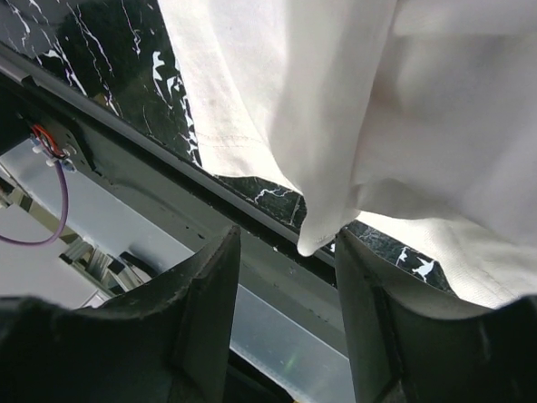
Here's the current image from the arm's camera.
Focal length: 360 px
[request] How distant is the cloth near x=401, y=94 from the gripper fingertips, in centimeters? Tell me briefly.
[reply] The separation between the fingertips and the cloth near x=401, y=94 measures 7.5 cm.
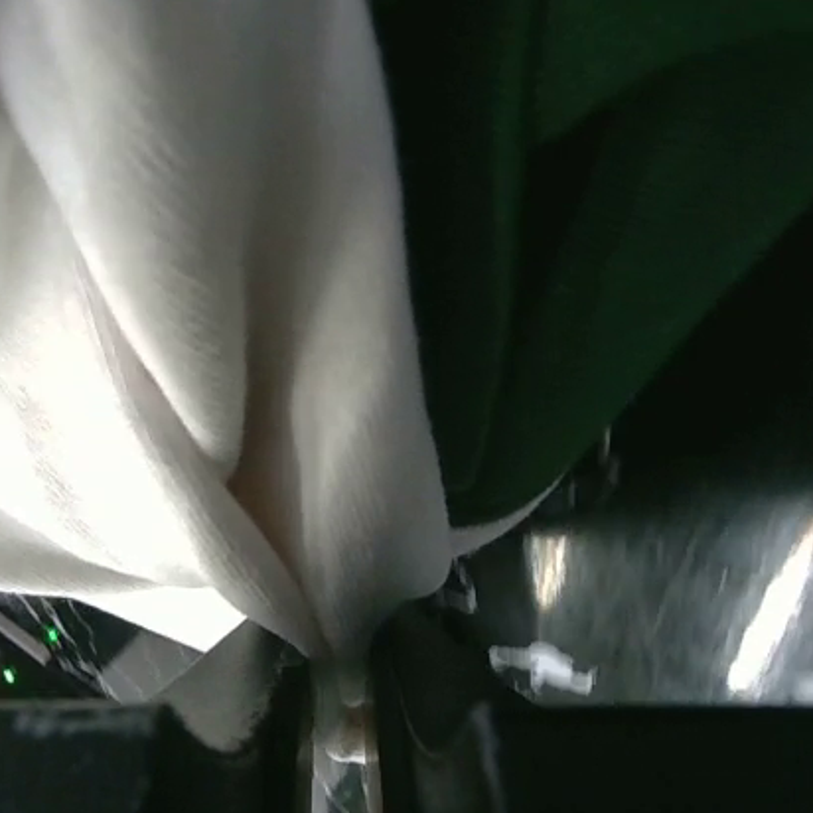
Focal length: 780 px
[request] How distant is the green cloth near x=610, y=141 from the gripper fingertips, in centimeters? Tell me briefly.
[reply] The separation between the fingertips and the green cloth near x=610, y=141 measures 9.5 cm.
